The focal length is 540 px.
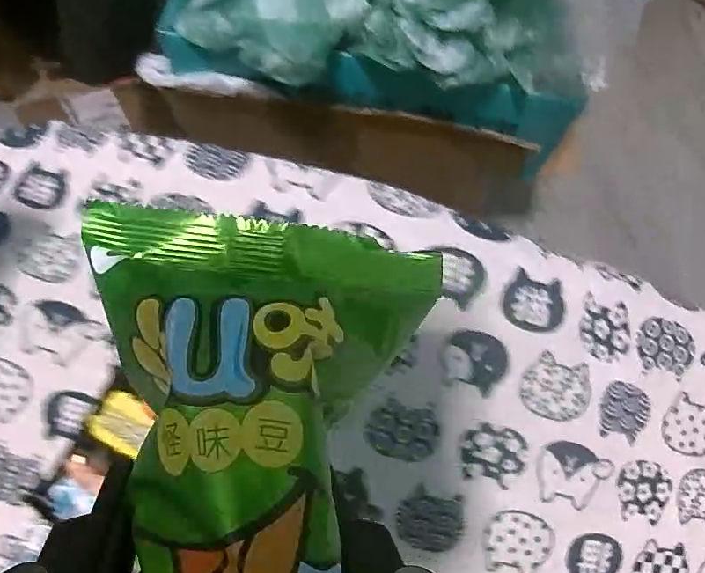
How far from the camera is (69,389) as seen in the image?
0.265m

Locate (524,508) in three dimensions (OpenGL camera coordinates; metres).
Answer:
(0.099, -0.115, -0.269)

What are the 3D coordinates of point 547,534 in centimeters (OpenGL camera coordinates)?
(11.4, -12.9, -26.3)

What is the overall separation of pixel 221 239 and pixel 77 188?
0.260 meters

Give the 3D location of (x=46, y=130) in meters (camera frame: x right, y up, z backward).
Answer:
(-0.198, 0.110, -0.312)

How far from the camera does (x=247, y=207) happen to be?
305 millimetres

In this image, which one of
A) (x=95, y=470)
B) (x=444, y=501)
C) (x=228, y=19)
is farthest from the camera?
(x=228, y=19)

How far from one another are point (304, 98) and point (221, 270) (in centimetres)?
35.8

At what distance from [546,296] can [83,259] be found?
0.268 metres

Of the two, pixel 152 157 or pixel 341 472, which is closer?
pixel 341 472

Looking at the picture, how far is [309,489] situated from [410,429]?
0.672 feet

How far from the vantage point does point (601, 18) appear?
28.3 cm

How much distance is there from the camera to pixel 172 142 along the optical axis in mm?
311

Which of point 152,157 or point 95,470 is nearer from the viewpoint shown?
point 95,470

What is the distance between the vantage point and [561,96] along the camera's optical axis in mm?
386

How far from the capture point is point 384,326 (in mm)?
108

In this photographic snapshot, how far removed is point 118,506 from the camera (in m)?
0.084

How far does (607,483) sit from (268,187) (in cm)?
26.0

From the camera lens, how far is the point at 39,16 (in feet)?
2.143

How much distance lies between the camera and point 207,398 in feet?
0.281

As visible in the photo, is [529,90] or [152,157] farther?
[529,90]

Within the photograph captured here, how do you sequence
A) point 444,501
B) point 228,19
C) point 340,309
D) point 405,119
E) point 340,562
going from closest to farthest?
point 340,562, point 340,309, point 444,501, point 228,19, point 405,119

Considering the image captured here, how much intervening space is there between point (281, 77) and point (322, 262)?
0.902 ft
